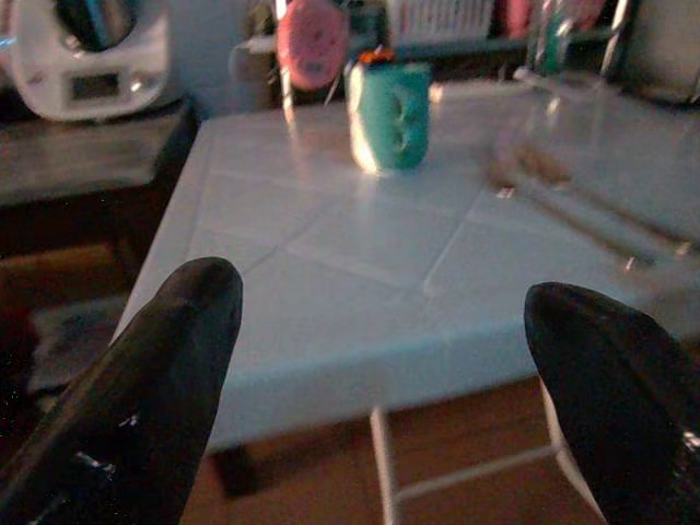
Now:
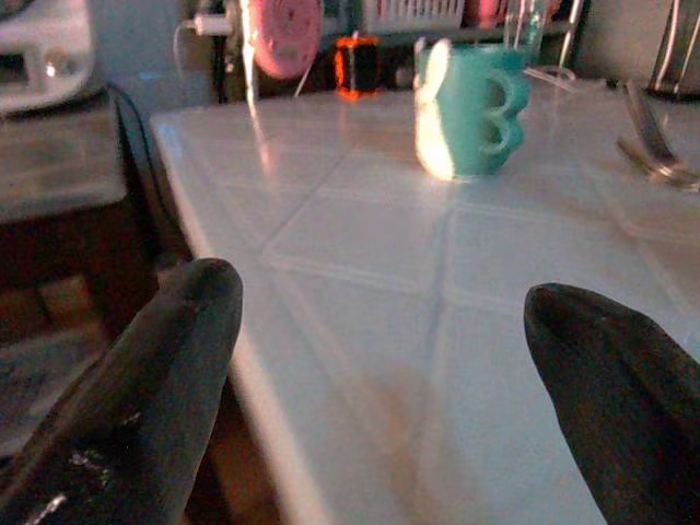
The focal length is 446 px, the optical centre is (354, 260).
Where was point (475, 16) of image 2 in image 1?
[505, 27]
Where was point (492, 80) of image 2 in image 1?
[395, 94]
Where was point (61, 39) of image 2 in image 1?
[144, 62]
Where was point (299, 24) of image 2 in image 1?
[323, 44]
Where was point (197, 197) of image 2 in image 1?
[196, 182]
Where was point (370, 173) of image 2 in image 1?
[325, 167]
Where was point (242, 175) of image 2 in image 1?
[235, 167]
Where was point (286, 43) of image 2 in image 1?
[311, 60]
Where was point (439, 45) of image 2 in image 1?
[354, 70]
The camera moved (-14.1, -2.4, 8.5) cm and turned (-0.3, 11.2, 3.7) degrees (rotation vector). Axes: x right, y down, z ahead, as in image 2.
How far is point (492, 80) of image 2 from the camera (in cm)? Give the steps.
In image 1: (395, 94)
Lens distortion: small
Corrected for the turn = (395, 94) rotated by (0.3, -11.2, -3.7) degrees = (297, 91)
Shift in x = 297 - 492 = -195 px
Pixels from centre = 297 - 354 = -57 px
Depth = (focal length · move right - pixels from centre · move ahead) / shift = (446 · (-14.1) - (-57) · 8.5) / (-195) = (-6288.6 - (-484.5)) / (-195) = -5804.1 / (-195) = 29.8 cm
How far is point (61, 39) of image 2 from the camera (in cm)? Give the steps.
In image 1: (144, 62)
Lens distortion: small
Corrected for the turn = (144, 62) rotated by (0.3, -11.2, -3.7) degrees = (9, 53)
Shift in x = 9 - 61 = -52 px
Pixels from centre = 9 - 354 = -345 px
Depth = (focal length · move right - pixels from centre · move ahead) / shift = (446 · (-14.1) - (-345) · 8.5) / (-52) = (-6288.6 - (-2932.5)) / (-52) = -3356.1 / (-52) = 64.5 cm
